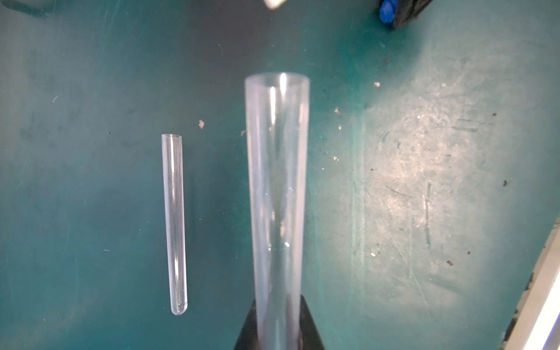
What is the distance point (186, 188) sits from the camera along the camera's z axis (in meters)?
0.17

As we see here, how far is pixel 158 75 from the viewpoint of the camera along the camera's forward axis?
170 mm

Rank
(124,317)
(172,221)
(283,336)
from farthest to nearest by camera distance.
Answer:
(124,317) > (172,221) > (283,336)

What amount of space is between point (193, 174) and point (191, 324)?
13.2cm

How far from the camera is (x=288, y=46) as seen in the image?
14.7 cm

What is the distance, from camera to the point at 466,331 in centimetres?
14.1

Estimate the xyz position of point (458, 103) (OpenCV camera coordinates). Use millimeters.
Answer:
(121, -53, 130)

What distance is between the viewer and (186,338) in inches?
7.37

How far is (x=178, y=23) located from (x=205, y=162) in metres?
0.11

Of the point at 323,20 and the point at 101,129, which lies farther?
the point at 101,129

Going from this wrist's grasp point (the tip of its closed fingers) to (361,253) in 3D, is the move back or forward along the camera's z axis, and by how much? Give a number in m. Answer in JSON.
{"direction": "forward", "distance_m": 0.055}

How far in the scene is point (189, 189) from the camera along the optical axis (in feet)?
0.57

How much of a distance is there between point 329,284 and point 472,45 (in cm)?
18.2

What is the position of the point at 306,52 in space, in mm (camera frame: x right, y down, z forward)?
(22, -95, 145)

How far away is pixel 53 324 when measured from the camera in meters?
0.22

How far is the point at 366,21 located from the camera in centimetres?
13.6

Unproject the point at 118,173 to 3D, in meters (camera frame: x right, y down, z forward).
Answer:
(-0.150, -0.013, 0.186)

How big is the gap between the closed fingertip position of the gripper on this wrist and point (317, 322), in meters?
0.09

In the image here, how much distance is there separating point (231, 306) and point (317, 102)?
0.18m

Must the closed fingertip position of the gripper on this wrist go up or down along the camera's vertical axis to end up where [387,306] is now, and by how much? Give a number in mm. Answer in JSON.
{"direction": "down", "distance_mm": 34}

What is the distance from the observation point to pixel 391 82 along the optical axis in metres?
0.14

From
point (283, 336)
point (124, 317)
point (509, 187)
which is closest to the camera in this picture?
point (283, 336)

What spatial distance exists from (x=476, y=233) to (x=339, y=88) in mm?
133

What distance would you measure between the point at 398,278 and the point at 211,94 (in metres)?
0.20

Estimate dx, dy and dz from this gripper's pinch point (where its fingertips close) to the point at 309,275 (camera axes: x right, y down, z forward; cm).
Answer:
(2.6, 1.6, 6.4)

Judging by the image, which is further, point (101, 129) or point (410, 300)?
point (101, 129)

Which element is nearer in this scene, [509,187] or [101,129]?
[509,187]
